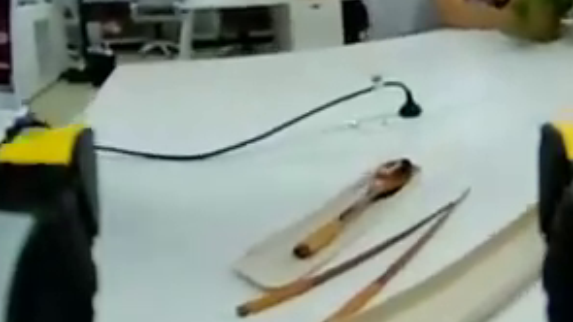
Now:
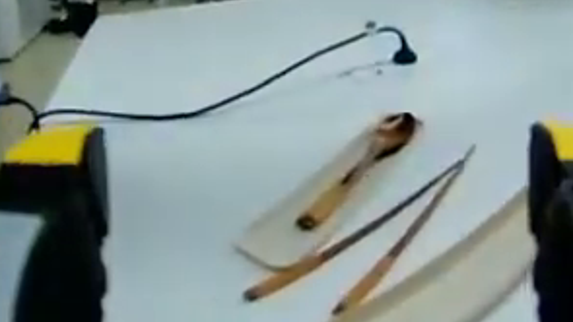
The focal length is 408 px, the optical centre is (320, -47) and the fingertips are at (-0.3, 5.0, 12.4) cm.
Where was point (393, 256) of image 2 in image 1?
[382, 282]
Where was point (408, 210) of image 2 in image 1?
[400, 244]
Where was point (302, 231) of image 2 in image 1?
[297, 259]
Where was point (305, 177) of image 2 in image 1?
[304, 213]
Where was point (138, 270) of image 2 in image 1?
[137, 283]
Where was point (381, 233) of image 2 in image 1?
[373, 262]
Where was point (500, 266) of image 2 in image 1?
[489, 287]
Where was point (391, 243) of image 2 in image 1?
[381, 270]
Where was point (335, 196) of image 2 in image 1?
[331, 230]
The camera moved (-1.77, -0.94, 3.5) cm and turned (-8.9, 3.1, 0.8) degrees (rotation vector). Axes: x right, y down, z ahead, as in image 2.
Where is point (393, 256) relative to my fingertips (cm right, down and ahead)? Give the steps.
Same point in image 1: (382, 282)
Lens distortion: too large to triangulate
Estimated depth ≈ 22.9 cm
Right of the camera ≈ 5.3 cm
Down from the camera ≈ 21.7 cm
From the fingertips = (right, down, depth) − fingertips = (5.3, 21.7, 22.9) − (-0.3, 5.0, 12.4) = (5.6, 16.7, 10.5) cm
Is that point where the fingertips would close? no
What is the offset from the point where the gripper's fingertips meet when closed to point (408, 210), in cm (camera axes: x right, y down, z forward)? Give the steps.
Same point in image 1: (400, 244)
Lens distortion: too large to triangulate
Estimated depth ≈ 27.8 cm
Right of the camera ≈ 7.2 cm
Down from the camera ≈ 20.9 cm
From the fingertips = (right, down, depth) − fingertips = (7.2, 20.9, 27.8) − (-0.3, 5.0, 12.4) = (7.5, 15.9, 15.4) cm
Is that point where the fingertips would close? no
